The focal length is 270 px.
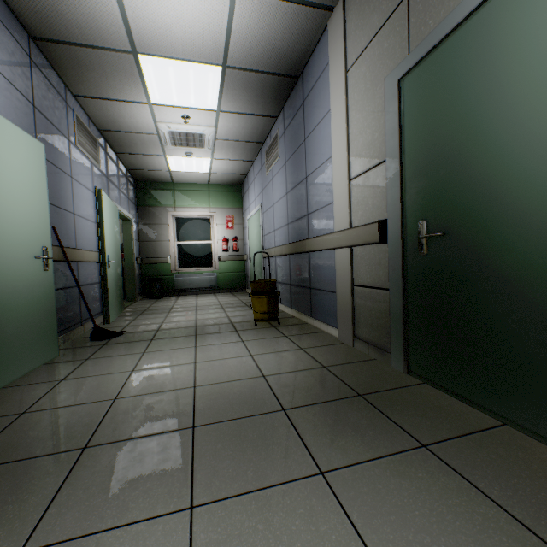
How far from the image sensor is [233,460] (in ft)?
3.90

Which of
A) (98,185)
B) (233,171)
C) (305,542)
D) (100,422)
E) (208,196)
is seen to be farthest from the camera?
(208,196)

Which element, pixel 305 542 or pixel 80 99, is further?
pixel 80 99

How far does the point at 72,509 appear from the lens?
97 centimetres

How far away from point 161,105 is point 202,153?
1.81 metres

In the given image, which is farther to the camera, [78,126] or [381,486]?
[78,126]

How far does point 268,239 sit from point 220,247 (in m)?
3.10

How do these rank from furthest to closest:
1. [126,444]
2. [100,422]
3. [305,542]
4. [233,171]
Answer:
[233,171] > [100,422] > [126,444] > [305,542]

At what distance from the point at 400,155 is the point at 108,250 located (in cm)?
421

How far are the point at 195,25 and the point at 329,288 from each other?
307 cm

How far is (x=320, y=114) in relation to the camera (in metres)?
3.11

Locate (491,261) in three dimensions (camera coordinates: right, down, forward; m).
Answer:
(1.10, -0.06, 1.38)

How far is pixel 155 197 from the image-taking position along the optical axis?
7816 mm

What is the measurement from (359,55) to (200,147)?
12.8 feet

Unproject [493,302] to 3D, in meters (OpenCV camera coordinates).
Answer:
(1.11, 0.14, 1.38)

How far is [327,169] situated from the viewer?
3.02 meters

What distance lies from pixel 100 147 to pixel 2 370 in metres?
4.29

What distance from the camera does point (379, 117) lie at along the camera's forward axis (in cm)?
215

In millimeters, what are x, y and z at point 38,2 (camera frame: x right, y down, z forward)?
(-2123, -2455, 2475)

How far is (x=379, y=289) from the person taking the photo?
7.45 ft

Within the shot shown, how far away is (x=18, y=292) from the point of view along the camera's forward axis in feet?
7.11

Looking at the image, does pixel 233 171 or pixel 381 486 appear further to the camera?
pixel 233 171

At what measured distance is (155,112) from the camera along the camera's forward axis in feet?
14.1
